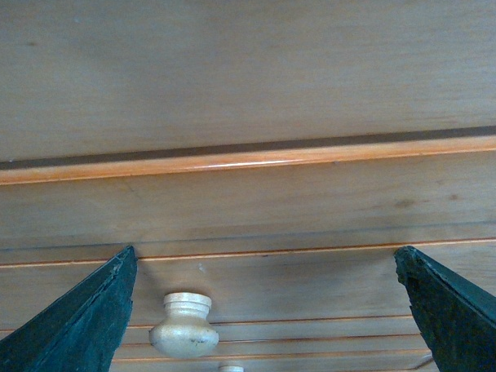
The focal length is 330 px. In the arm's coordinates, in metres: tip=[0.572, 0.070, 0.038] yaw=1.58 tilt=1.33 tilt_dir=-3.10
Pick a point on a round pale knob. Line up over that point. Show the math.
Round pale knob: pixel (185, 325)
Going straight down, the gripper lands at: (261, 252)
Offset right in the picture ≈ -0.029 m
Offset up in the picture ≈ -0.011 m
Picture right, in the arm's axes = (cos(yaw), sin(yaw)) = (cos(1.58), sin(1.58)) = (-0.009, 1.000)
Picture up, in the arm's axes = (-sin(yaw), cos(yaw)) = (-1.000, -0.009)
Move = offset right × picture right + offset up × picture up = -0.029 × (-0.009, 1.000) + (-0.011) × (-1.000, -0.009) = (0.011, -0.029) m
Goal = tip + move = (0.572, 0.070) + (0.011, -0.029) = (0.583, 0.041) m
Length of the move = √(0.011² + (-0.029)²) = 0.031 m
Lined up before moving (within 0.02 m)? 0.031 ≥ 0.02, so no
